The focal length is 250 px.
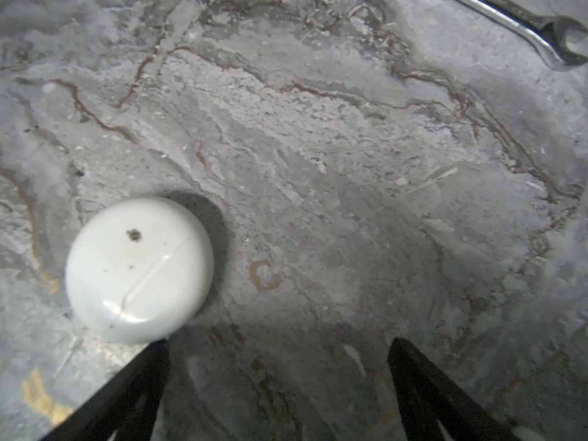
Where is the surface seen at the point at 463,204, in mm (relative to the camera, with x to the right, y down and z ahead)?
(83, -7, 126)

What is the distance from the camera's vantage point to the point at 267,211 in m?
0.111

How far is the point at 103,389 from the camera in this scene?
0.223ft

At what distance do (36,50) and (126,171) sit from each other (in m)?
0.069

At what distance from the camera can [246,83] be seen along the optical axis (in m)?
0.117

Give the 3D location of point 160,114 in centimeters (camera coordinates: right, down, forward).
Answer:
(-6.2, -4.6, 10.9)

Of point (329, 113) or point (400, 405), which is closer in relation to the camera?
point (400, 405)

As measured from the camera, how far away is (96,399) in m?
0.064

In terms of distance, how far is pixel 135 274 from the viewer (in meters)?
0.083

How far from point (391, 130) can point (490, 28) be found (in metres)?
0.088

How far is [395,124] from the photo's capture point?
0.126m

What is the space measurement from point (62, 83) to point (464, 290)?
0.205 meters

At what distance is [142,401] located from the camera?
80mm

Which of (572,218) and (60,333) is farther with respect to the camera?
(572,218)

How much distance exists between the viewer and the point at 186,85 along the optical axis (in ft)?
0.370

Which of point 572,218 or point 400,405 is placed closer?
point 400,405

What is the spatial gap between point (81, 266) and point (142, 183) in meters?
0.039

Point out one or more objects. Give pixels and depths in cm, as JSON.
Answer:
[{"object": "white case", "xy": [139, 269], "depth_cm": 8.3}]
